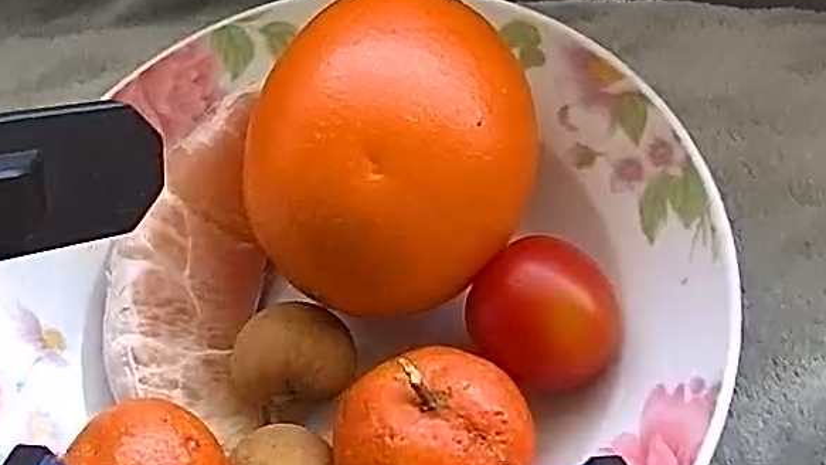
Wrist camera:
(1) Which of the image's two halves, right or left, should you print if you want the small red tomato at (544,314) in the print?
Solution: right
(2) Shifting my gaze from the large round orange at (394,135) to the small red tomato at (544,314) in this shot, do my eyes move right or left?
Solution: right
